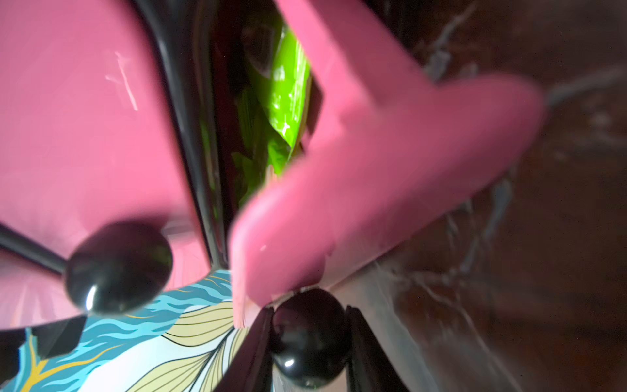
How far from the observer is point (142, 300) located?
0.077 m

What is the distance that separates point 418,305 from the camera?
7.8 cm

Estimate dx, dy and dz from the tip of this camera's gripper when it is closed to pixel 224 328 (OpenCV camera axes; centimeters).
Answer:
(-19.1, 23.7, 40.6)

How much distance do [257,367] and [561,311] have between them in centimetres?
7.4

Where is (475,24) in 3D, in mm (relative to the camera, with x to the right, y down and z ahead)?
(39, -37, 51)

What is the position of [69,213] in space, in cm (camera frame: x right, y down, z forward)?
(-7.1, 0.6, 6.5)

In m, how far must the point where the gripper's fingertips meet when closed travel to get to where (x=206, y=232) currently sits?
0.062

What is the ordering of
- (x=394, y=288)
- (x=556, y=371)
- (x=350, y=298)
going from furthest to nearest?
(x=350, y=298) > (x=394, y=288) > (x=556, y=371)

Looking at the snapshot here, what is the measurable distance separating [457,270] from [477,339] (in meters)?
0.018

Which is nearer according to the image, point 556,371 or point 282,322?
point 556,371

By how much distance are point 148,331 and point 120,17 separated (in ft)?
1.950

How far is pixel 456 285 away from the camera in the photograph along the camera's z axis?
0.209ft

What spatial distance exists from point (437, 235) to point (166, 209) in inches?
3.59

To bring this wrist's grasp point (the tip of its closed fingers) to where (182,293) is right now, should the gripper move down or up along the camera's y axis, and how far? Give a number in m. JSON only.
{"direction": "down", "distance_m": 0.162}

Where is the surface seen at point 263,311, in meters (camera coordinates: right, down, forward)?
(-0.018, 0.044, 0.089)

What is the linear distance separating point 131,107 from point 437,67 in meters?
0.076

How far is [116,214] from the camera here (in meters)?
0.072

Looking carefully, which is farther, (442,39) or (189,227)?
(189,227)

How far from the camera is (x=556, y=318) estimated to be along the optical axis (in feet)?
0.148

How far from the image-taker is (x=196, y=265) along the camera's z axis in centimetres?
14.1

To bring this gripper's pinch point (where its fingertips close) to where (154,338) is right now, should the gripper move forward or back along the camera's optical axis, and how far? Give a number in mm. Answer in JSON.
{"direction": "forward", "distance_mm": 360}

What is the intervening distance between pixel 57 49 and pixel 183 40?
0.065 ft

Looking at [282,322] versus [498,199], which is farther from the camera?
[282,322]

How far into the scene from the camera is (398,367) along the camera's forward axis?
0.300 feet

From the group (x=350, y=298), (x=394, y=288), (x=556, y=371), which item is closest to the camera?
(x=556, y=371)

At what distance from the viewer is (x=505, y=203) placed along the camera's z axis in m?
0.051

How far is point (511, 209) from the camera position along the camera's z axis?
0.050m
